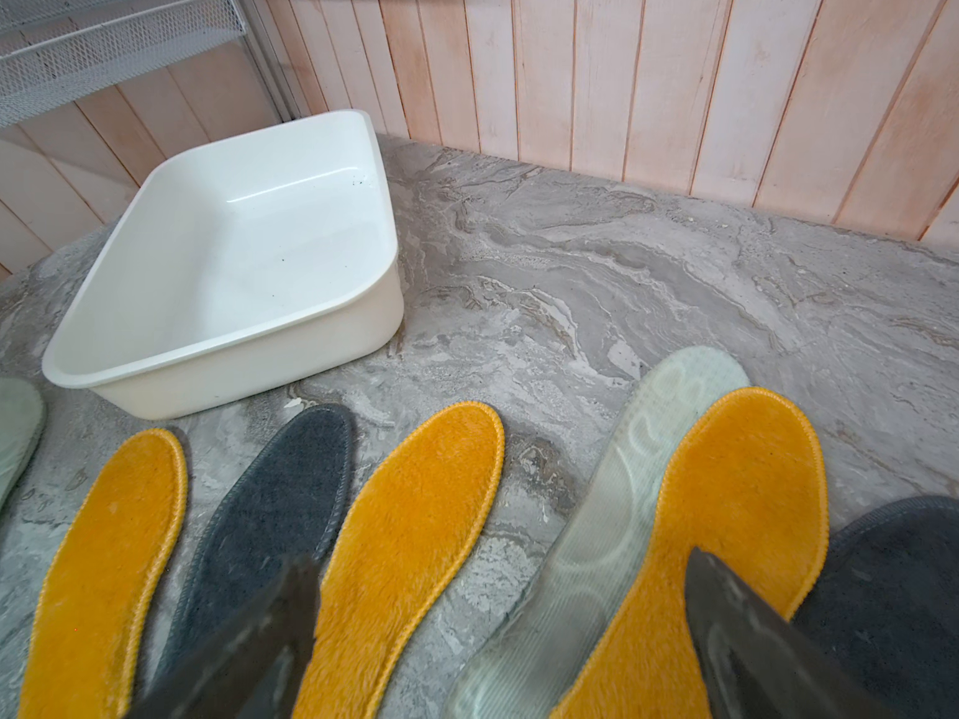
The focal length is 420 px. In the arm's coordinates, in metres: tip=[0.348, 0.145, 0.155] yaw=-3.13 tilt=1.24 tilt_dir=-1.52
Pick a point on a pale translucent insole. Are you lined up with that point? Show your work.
Pale translucent insole: pixel (525, 665)
Going straight down, the gripper lands at: (546, 682)
Offset right in the picture ≈ -0.010 m
Offset up in the picture ≈ 0.006 m
Picture right, in the arm's axes = (cos(yaw), sin(yaw)) = (cos(-3.13), sin(-3.13)) = (-1.000, -0.012)
Picture up, in the arm's axes = (-sin(yaw), cos(yaw)) = (0.012, -1.000)
Move = offset right · picture right + offset up · picture up = -0.010 · (-1.000, -0.012) + 0.006 · (0.012, -1.000) = (0.010, -0.006) m
Goal = tip + move = (0.348, 0.145) + (0.010, -0.006) = (0.358, 0.139) m
Length of the move = √(0.010² + (-0.006)²) = 0.012 m
Lined up (within 0.02 m)? 0.012 < 0.02, so yes
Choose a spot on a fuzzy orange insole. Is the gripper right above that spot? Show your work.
Fuzzy orange insole: pixel (422, 505)
Going straight down, the gripper lands at: (546, 682)
Offset right in the picture ≈ -0.070 m
Offset up in the picture ≈ 0.079 m
Picture right, in the arm's axes = (cos(yaw), sin(yaw)) = (cos(-3.13), sin(-3.13)) = (-1.000, -0.012)
Picture up, in the arm's axes = (-sin(yaw), cos(yaw)) = (0.012, -1.000)
Move = offset right · picture right + offset up · picture up = -0.070 · (-1.000, -0.012) + 0.079 · (0.012, -1.000) = (0.071, -0.078) m
Goal = tip + move = (0.348, 0.145) + (0.071, -0.078) = (0.419, 0.067) m
Length of the move = √(0.071² + (-0.078)²) = 0.105 m
Lined up (within 0.02 m)? 0.105 ≥ 0.02, so no
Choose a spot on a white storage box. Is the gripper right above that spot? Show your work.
White storage box: pixel (239, 288)
Going straight down, the gripper lands at: (546, 682)
Offset right in the picture ≈ -0.287 m
Offset up in the picture ≈ 0.293 m
Picture right, in the arm's axes = (cos(yaw), sin(yaw)) = (cos(-3.13), sin(-3.13)) = (-1.000, -0.012)
Picture up, in the arm's axes = (-sin(yaw), cos(yaw)) = (0.012, -1.000)
Move = offset right · picture right + offset up · picture up = -0.287 · (-1.000, -0.012) + 0.293 · (0.012, -1.000) = (0.291, -0.290) m
Goal = tip + move = (0.348, 0.145) + (0.291, -0.290) = (0.639, -0.145) m
Length of the move = √(0.291² + (-0.290)²) = 0.411 m
Lined up (within 0.02 m)? 0.411 ≥ 0.02, so no
